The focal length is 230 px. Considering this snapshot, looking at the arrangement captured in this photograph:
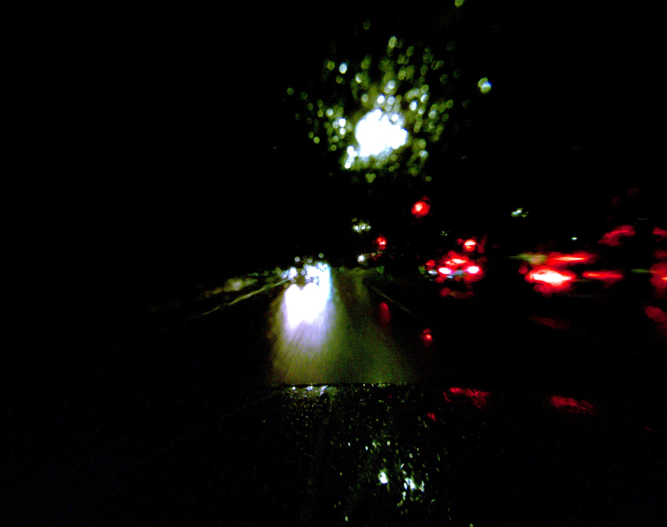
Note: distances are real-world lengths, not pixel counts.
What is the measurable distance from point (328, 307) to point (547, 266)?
6.61m

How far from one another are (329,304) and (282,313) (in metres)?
2.01

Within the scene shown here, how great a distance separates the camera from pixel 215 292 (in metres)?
10.6

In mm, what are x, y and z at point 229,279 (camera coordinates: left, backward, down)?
(5544, -12320, 700)

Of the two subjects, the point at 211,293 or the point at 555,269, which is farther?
the point at 211,293

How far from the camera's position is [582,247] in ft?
165

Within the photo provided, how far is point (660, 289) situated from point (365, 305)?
7984 mm

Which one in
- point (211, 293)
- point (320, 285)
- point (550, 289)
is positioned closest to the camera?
point (550, 289)

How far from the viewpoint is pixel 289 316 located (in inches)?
292

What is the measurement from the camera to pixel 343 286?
15081 millimetres

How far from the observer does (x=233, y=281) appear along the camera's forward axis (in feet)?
42.6

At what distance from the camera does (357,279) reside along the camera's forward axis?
20130mm

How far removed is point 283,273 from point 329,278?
5558mm

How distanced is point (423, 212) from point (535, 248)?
58518 millimetres

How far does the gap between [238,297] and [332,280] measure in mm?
10713

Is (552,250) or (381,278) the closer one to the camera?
(381,278)

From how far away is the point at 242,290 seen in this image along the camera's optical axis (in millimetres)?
13640

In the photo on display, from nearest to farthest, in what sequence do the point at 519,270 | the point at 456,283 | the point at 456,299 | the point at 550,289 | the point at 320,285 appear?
the point at 550,289 → the point at 519,270 → the point at 456,299 → the point at 456,283 → the point at 320,285

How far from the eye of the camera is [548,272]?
20.6 ft

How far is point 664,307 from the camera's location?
6177 mm

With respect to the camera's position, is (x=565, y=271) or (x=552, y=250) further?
(x=552, y=250)

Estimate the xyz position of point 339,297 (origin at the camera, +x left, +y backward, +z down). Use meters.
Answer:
(-0.22, -10.96, 1.44)

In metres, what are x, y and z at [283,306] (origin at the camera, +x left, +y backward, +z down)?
(2.02, -9.19, 1.60)
